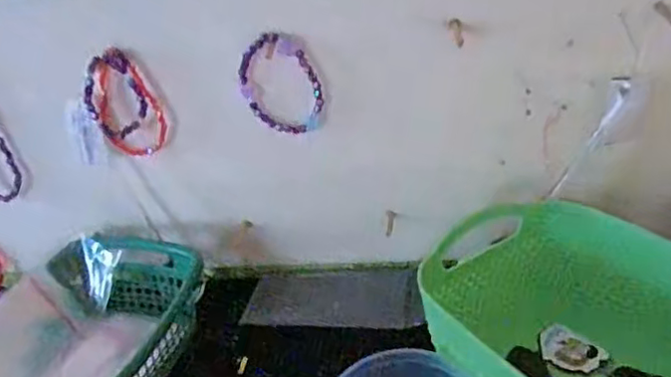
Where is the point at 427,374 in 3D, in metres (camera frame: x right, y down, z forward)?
(0.063, 0.128, 0.429)

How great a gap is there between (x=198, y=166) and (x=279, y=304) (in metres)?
0.146

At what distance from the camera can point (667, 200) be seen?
0.514m

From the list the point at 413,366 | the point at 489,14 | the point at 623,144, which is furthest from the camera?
the point at 489,14

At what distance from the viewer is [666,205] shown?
51.4 centimetres

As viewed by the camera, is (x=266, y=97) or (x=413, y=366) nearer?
(x=413, y=366)

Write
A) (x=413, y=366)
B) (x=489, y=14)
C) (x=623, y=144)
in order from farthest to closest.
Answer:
1. (x=489, y=14)
2. (x=623, y=144)
3. (x=413, y=366)

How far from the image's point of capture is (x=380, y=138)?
627mm

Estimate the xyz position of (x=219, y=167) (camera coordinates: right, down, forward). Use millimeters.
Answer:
(-107, -19, 588)

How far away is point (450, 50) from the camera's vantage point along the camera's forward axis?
0.583m

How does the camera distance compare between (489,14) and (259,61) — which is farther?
(489,14)

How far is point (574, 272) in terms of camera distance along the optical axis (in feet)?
1.553

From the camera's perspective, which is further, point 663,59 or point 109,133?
point 109,133

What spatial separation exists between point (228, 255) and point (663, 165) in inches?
14.86

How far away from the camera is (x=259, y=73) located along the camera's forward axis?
1.633 ft

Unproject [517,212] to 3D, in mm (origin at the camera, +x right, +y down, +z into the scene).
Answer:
(141, 19, 487)

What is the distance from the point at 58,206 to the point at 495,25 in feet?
1.721

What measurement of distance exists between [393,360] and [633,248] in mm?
191

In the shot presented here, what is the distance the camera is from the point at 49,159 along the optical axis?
0.732 m

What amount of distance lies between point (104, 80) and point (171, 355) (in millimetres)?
223

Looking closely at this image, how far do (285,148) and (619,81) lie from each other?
298mm

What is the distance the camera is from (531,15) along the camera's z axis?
0.535 m

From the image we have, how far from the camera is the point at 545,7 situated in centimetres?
52.7
